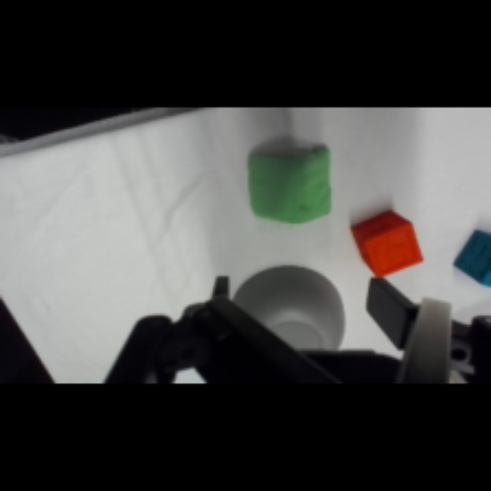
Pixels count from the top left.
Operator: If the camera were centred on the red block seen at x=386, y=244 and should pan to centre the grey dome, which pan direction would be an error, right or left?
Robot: right
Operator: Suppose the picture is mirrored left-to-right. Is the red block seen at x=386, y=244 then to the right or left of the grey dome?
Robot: left
